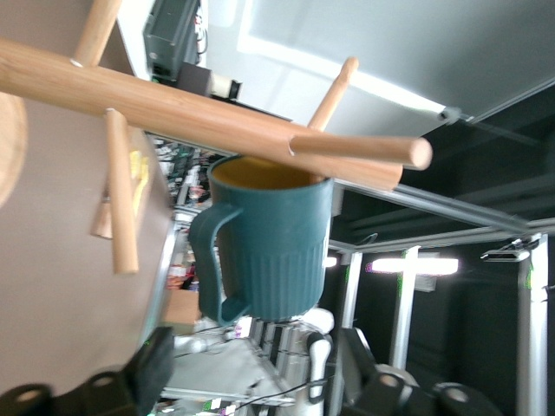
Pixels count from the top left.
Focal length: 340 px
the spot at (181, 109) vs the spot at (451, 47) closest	the spot at (181, 109)
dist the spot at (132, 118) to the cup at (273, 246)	10.0 centimeters
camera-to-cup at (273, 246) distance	18.7 centimeters
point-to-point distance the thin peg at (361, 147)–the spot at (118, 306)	108.7 centimeters
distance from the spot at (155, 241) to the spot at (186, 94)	150.1 centimeters
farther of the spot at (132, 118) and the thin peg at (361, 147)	the spot at (132, 118)
